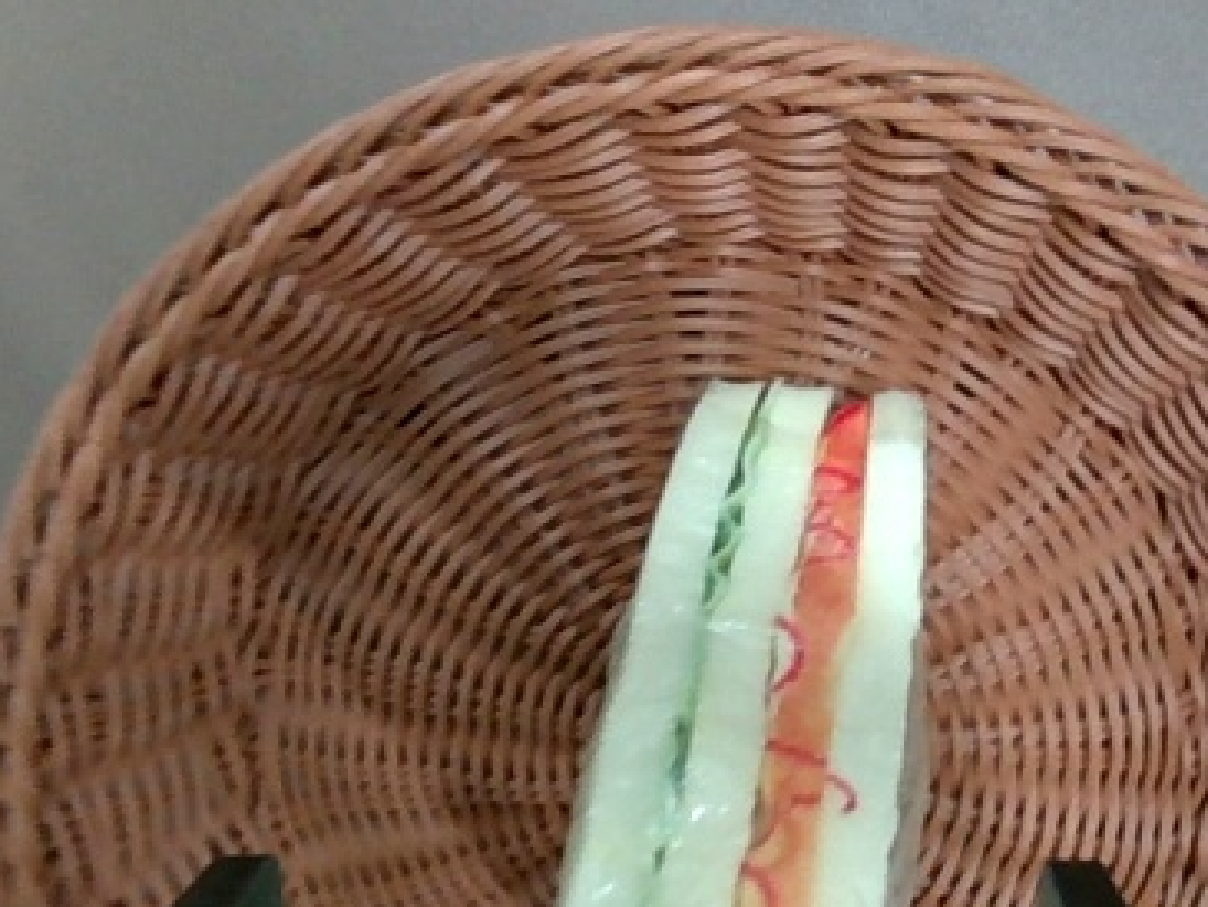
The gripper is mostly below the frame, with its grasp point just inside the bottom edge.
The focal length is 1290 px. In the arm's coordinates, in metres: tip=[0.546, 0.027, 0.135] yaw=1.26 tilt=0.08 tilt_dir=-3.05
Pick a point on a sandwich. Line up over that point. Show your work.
Sandwich: at (759, 753)
Spot straight below the gripper: (696, 773)
Gap right in the picture: about 0.010 m
Gap up in the picture: about 0.002 m
Picture right, in the arm's axes = (cos(yaw), sin(yaw)) = (cos(1.26), sin(1.26)) = (0.306, 0.952)
Picture up, in the arm's axes = (-sin(yaw), cos(yaw)) = (-0.952, 0.306)
Move = gap right * picture right + gap up * picture up = 0.010 * (0.306, 0.952) + 0.002 * (-0.952, 0.306) = (0.001, 0.010) m
Target = tip + move = (0.546, 0.027) + (0.001, 0.010) = (0.547, 0.037) m
Length of the move = sqrt(0.001^2 + 0.010^2) = 0.010 m
Lined up already (within 0.02 m)? 0.010 < 0.02, so yes
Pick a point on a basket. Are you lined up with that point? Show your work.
Basket: at (332, 554)
Spot straight below the gripper: (696, 773)
Gap right in the picture: about -0.088 m
Gap up in the picture: about 0.022 m
Picture right, in the arm's axes = (cos(yaw), sin(yaw)) = (cos(1.26), sin(1.26)) = (0.306, 0.952)
Picture up, in the arm's axes = (-sin(yaw), cos(yaw)) = (-0.952, 0.306)
Move = gap right * picture right + gap up * picture up = -0.088 * (0.306, 0.952) + 0.022 * (-0.952, 0.306) = (-0.048, -0.077) m
Target = tip + move = (0.546, 0.027) + (-0.048, -0.077) = (0.498, -0.050) m
Length of the move = sqrt((-0.048)^2 + (-0.077)^2) = 0.091 m
Lined up (within 0.02 m)? 0.091 >= 0.02, so no
